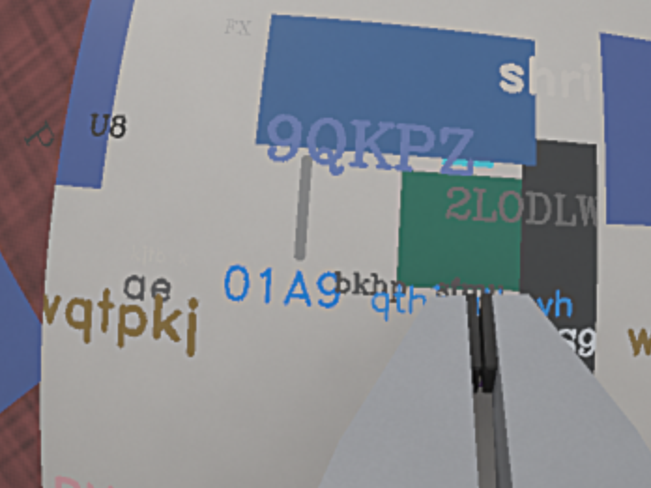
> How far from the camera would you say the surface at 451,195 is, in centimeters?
Roughly 13.6 cm
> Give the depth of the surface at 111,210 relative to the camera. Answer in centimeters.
Roughly 13.6 cm
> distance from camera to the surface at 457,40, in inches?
Roughly 5.5 in
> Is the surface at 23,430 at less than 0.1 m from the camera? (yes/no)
No
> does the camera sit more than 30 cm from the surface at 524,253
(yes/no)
No
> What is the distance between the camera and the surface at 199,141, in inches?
Roughly 5.4 in
